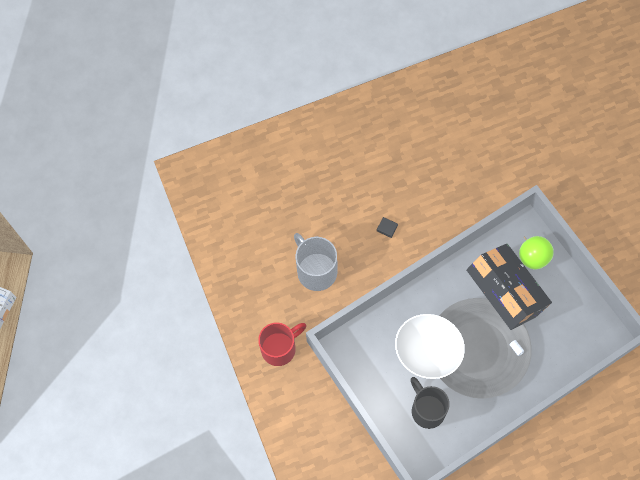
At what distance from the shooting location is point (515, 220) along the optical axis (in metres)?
2.498

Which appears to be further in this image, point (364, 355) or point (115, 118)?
point (115, 118)

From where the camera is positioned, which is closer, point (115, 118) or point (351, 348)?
point (351, 348)

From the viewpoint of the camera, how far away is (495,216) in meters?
2.425

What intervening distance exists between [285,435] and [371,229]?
0.494 meters

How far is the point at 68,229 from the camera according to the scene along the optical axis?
3.193 meters

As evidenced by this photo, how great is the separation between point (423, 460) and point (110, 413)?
3.407 feet

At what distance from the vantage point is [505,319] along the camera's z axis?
2.366 meters

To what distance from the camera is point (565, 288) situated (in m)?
2.444

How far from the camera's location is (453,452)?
2330 millimetres

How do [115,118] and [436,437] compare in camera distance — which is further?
[115,118]

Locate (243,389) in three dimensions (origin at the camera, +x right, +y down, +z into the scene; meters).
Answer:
(-0.162, 0.317, 2.385)

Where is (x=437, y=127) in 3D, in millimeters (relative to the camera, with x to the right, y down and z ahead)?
(270, -258, 2580)

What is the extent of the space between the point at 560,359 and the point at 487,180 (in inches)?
17.11

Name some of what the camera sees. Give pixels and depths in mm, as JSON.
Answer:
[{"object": "plate", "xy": [486, 350], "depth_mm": 2397}]

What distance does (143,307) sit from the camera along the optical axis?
10.213 feet

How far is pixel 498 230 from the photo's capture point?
8.172ft

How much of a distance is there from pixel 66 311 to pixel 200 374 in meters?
0.418
